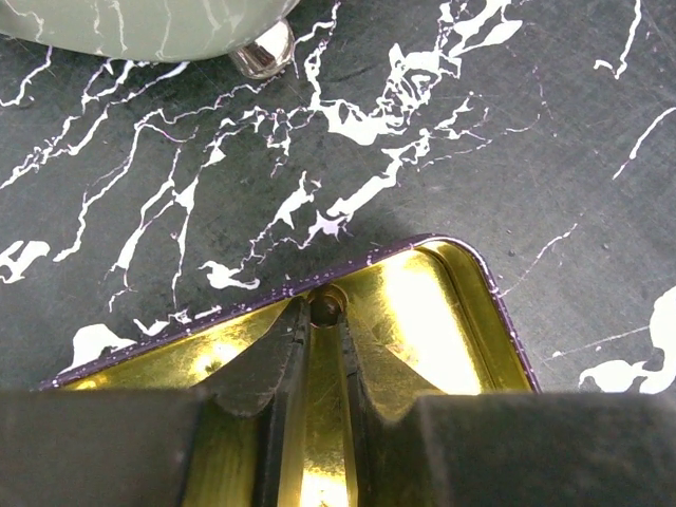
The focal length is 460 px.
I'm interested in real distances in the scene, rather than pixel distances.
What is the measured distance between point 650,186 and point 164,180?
0.186 m

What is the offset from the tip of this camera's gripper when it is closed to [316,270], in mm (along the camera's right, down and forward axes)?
(-3, -12, 26)

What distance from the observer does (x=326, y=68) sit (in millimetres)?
179

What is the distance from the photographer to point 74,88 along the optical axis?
183 millimetres

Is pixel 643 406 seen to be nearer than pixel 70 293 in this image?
Yes

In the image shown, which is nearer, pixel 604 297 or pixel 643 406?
pixel 643 406

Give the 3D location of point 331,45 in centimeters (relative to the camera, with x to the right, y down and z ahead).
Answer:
(-0.3, -8.2, 18.0)

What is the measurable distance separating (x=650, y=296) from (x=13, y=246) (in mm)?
248

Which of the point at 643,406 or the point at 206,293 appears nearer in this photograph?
the point at 643,406

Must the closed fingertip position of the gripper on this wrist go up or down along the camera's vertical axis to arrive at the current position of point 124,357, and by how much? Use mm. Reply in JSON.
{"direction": "down", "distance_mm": 21}

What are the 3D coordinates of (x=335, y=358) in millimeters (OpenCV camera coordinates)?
(-1, 39, 169)

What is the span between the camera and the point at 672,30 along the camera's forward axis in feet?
0.575

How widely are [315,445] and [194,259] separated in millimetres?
84

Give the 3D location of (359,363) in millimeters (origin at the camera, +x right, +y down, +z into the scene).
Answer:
(4, 22, 91)

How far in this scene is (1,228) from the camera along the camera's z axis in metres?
0.181

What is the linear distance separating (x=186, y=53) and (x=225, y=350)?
104 mm

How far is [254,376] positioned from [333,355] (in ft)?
0.286

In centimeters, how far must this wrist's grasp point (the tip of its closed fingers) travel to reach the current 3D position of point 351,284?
2.5

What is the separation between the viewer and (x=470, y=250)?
0.160 metres

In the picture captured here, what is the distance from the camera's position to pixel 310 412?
16.9cm

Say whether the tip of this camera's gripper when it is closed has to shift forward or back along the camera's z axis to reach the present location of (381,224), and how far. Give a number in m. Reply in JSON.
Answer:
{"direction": "forward", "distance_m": 0.026}

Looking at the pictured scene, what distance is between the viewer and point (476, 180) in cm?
17.4

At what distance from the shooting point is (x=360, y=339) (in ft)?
0.349

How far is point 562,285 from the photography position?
6.72 inches

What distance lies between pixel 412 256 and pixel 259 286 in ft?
0.194
